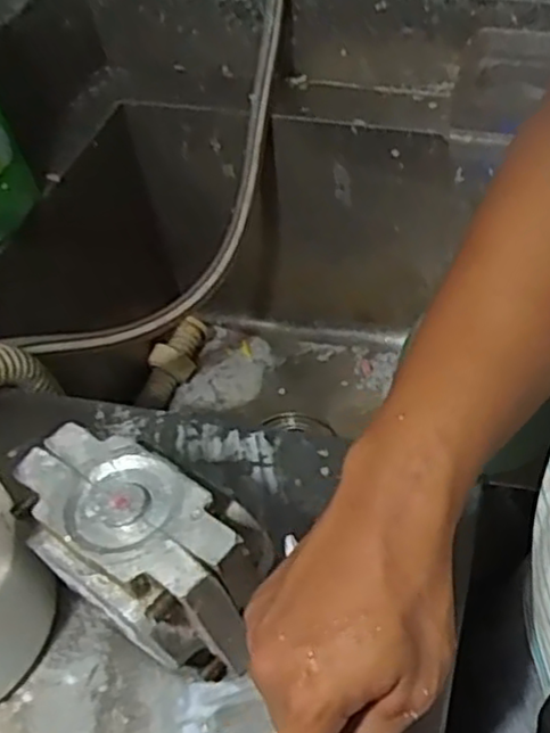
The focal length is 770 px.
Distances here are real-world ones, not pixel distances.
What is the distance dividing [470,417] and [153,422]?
0.947ft

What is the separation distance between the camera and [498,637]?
46.3 cm

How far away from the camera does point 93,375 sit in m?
0.932

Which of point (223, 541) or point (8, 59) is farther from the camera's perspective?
point (8, 59)

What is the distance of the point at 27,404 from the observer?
59.4 cm

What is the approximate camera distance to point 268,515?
1.673 feet

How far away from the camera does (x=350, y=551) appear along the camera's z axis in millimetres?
323

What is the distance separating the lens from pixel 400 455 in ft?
1.089

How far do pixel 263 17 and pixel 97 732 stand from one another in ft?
2.247

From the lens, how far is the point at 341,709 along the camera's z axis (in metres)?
0.296

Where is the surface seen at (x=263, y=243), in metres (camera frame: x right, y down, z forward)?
(-0.007, -0.144, 0.987)

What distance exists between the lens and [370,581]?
31.3 cm

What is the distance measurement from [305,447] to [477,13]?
19.67 inches

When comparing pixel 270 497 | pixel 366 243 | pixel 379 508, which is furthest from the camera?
pixel 366 243

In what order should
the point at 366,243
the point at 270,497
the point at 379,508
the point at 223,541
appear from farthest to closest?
1. the point at 366,243
2. the point at 270,497
3. the point at 223,541
4. the point at 379,508

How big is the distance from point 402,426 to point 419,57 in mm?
606

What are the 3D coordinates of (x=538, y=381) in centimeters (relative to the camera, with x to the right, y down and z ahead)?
(13.2, 0.8, 37.3)

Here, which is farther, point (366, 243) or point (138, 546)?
point (366, 243)

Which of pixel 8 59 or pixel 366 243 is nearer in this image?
pixel 8 59

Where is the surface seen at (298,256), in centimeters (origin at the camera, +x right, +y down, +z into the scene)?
(3.5, -12.8, 98.1)

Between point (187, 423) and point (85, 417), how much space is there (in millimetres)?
76

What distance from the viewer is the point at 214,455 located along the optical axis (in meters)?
0.548

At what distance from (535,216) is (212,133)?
1.821ft
